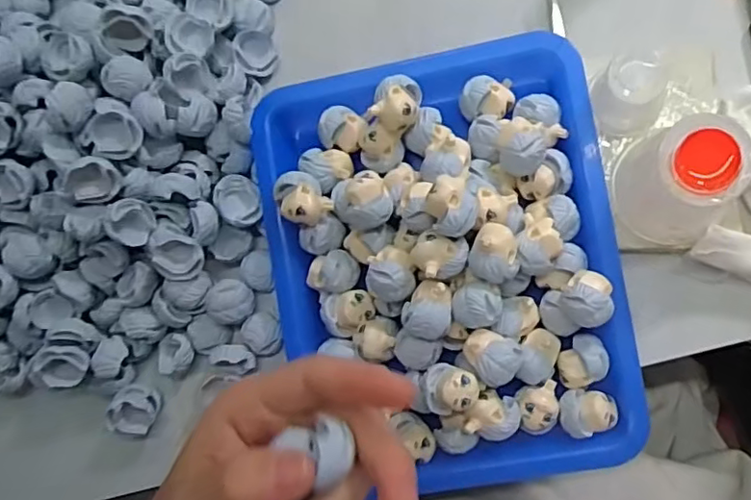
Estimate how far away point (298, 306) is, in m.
0.27
